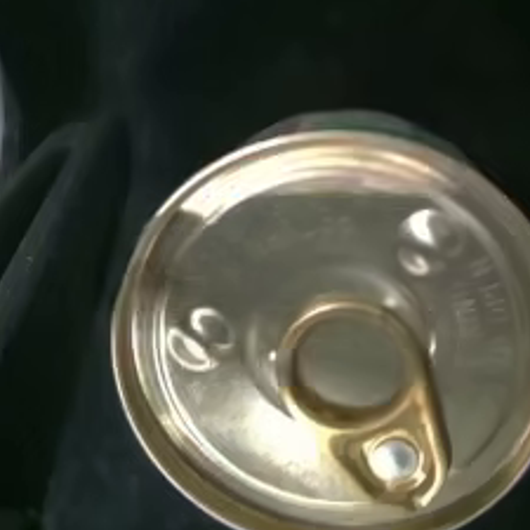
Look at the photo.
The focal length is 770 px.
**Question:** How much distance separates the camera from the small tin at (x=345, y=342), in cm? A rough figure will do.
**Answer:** 11 cm

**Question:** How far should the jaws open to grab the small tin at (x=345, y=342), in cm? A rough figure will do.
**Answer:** 7 cm

